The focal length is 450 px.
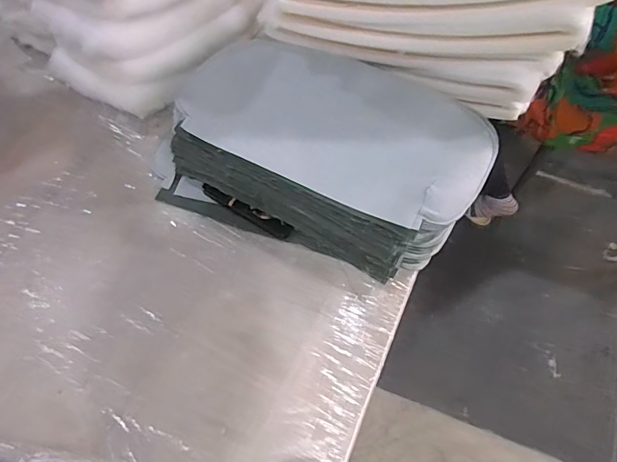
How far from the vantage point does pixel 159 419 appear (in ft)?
1.793

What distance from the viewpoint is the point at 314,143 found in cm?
66.8

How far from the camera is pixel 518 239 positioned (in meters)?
1.590

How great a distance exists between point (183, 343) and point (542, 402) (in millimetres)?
1145

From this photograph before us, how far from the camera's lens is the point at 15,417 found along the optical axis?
21.72 inches

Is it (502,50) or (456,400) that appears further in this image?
(456,400)

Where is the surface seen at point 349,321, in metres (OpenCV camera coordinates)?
(0.057, 0.126, 0.626)

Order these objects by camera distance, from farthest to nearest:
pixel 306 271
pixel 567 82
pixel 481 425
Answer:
pixel 481 425 → pixel 567 82 → pixel 306 271

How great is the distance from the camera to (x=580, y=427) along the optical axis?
1249mm

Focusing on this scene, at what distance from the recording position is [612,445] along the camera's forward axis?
120.7 centimetres

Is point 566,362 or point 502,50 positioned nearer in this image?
point 502,50

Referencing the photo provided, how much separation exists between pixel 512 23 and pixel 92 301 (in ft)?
2.366

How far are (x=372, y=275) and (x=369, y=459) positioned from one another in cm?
74.2

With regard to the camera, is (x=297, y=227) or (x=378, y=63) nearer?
(x=297, y=227)

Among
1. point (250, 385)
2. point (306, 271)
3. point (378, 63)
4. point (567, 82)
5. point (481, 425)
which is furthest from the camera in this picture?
point (481, 425)

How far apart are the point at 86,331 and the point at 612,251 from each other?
1.624 meters

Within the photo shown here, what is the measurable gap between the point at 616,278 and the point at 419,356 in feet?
2.260

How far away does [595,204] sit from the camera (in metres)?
1.688

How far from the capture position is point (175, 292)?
2.098 ft

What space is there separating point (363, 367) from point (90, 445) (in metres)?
0.347

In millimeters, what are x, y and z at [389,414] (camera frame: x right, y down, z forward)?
(216, 489, 1202)

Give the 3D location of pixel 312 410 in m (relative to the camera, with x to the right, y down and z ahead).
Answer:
(0.005, 0.225, 0.563)

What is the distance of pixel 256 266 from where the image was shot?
0.663m
